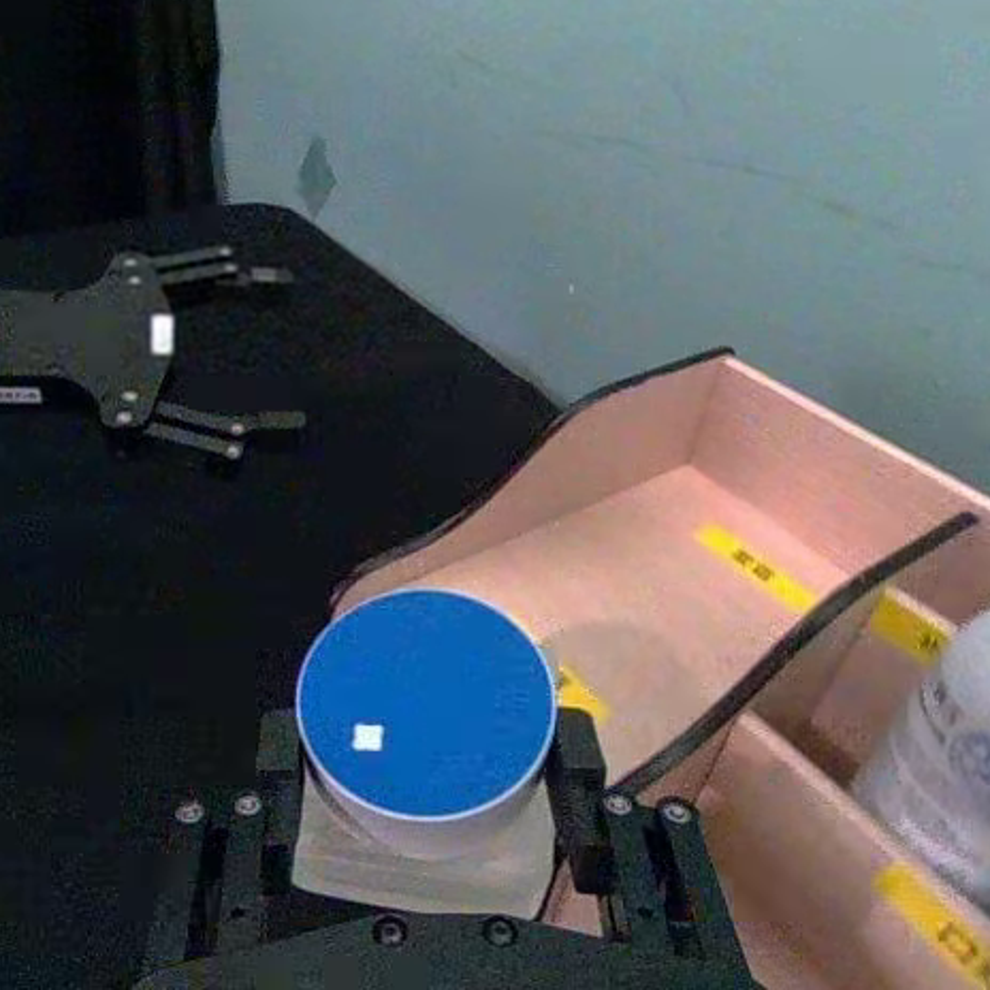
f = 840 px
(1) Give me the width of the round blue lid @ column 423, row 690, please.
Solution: Somewhere near 4.5 centimetres.
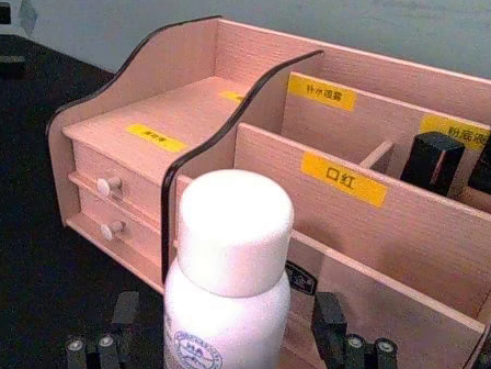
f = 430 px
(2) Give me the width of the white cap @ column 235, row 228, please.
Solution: Somewhere near 3.3 centimetres.
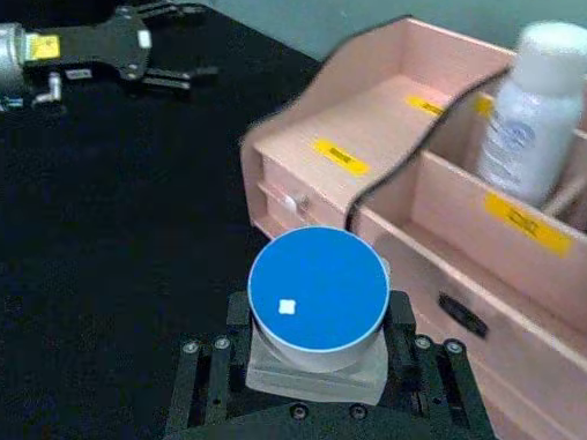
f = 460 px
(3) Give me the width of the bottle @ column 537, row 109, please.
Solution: Somewhere near 4.2 centimetres.
